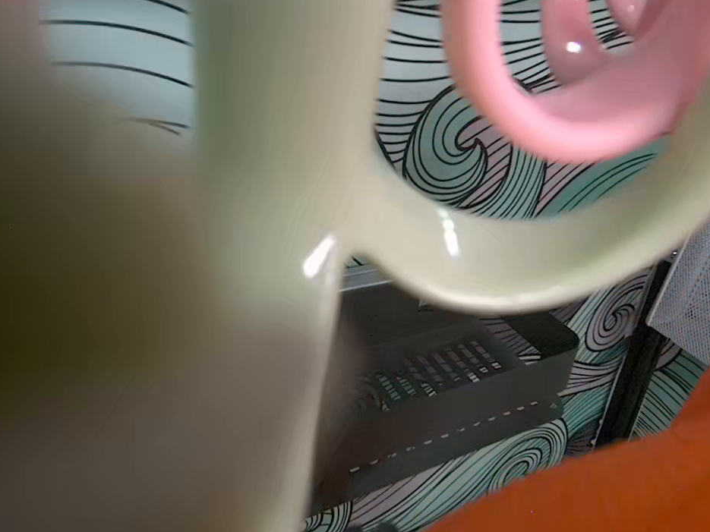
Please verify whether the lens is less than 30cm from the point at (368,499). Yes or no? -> No.
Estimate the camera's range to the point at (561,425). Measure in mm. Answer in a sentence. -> The distance from the camera to the point at (561,425) is 721mm.
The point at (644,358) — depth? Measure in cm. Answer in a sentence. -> The depth of the point at (644,358) is 69.1cm.
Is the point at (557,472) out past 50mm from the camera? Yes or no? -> Yes.
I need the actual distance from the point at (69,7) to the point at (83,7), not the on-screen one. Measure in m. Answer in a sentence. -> A straight line from the point at (69,7) to the point at (83,7) would be 0.007m long.
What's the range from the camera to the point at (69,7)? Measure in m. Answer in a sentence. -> The camera is separated from the point at (69,7) by 0.289m.
